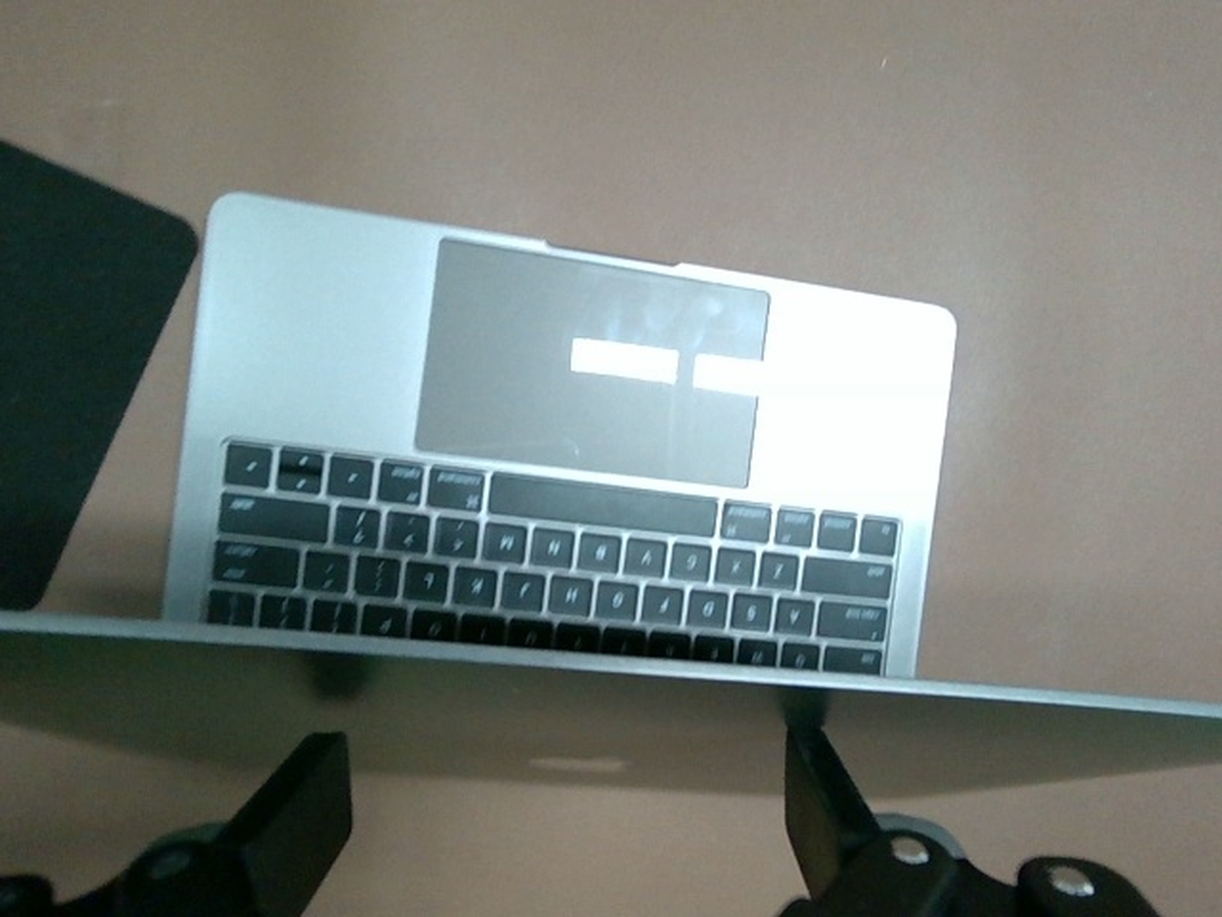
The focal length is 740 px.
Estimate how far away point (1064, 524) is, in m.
0.333
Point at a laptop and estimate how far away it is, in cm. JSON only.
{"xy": [485, 444], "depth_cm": 28.9}
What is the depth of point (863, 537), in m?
0.311
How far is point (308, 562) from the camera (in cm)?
28.0
